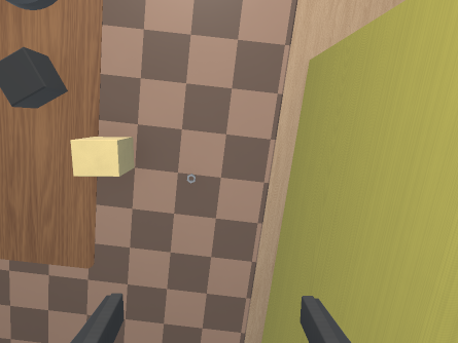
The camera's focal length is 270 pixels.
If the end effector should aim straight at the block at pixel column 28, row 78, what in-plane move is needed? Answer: 185 millimetres to the left and 126 millimetres up to line up with the block at pixel column 28, row 78.
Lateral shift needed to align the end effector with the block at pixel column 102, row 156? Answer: It's 111 millimetres to the left.
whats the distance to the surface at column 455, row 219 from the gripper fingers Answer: Around 369 millimetres to the surface at column 455, row 219.
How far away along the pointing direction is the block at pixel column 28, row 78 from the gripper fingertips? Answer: Looks like 170 millimetres.
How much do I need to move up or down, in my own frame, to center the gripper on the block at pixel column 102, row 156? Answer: 48 millimetres up relative to the gripper axis.
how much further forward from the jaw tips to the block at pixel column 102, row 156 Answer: The block at pixel column 102, row 156 is 159 millimetres ahead.
